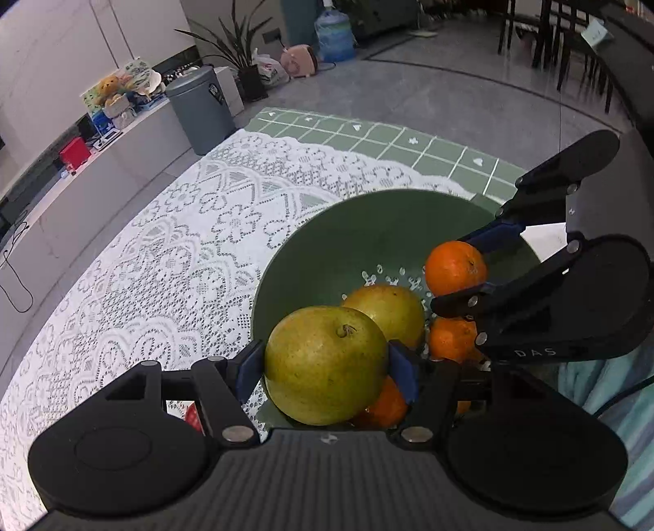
Say the depth of the pear at (325, 366).
Answer:
0.116 meters.
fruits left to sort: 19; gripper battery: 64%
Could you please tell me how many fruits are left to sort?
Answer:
There are 19 fruits left to sort.
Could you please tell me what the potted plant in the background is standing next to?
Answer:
The potted plant is standing next to a pink bag on the floor.
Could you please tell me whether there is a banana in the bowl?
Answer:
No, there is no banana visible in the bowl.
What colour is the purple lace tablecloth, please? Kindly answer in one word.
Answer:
White.
Distance from camera to the surface at (585, 213): does it exceed 0.2 meters? Answer yes or no.
Answer:
No.
